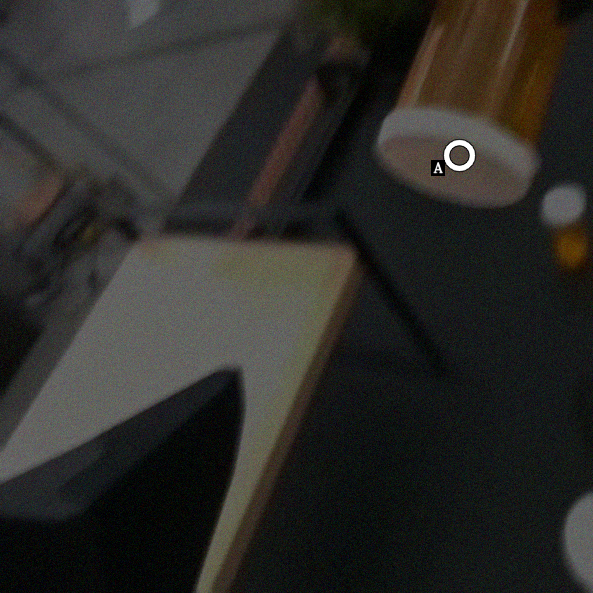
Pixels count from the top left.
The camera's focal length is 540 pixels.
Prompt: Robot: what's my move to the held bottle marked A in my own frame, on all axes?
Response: Right 2.0 centimeters, then up 4.2 centimeters, then forward 7.0 centimeters.

